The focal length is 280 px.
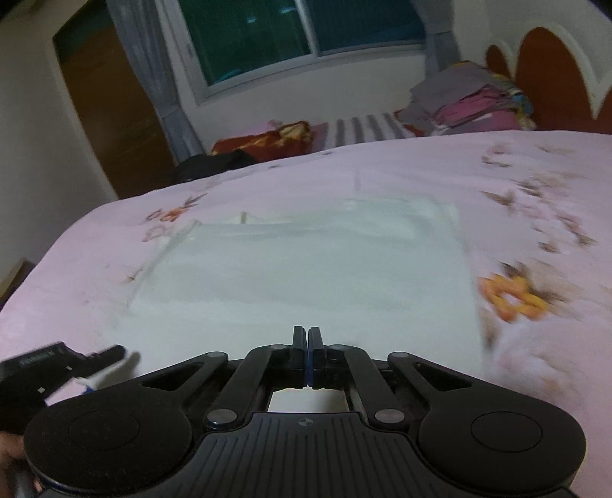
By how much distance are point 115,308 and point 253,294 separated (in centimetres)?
21.0

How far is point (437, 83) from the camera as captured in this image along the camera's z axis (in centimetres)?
118.9

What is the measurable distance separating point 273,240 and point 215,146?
1.469 meters

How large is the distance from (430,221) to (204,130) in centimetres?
199.5

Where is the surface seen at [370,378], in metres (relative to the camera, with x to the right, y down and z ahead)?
(0.018, 0.032, 0.075)

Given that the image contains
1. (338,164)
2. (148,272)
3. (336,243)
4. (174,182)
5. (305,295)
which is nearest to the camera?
(305,295)

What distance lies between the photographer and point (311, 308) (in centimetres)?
22.3

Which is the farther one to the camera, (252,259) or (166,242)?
(166,242)

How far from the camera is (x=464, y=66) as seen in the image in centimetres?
108.9

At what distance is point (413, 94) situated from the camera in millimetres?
1332

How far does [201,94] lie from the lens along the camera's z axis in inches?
65.34

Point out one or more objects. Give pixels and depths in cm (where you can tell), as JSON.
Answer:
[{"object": "window", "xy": [290, 34]}, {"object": "red blanket", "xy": [267, 139]}, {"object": "striped cloth", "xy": [367, 128], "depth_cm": 142.2}, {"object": "pink floral bedsheet", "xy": [536, 363], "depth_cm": 14.5}]

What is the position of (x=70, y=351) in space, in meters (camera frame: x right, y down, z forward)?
(-0.199, 0.073, 0.172)

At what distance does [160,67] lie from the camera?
55.02 inches

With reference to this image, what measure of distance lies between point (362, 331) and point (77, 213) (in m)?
2.651

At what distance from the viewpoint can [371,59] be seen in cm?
143.1

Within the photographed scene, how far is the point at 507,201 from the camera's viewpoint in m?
0.284

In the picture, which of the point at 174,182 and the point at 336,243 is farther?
the point at 174,182
